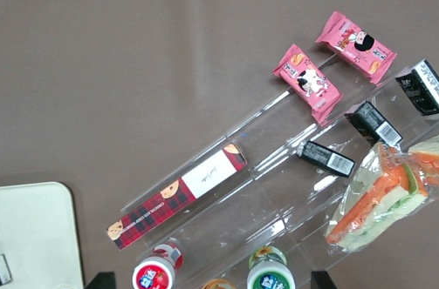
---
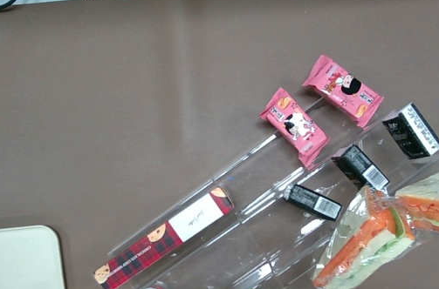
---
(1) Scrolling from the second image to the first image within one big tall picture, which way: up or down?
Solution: down
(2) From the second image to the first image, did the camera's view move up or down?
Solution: down
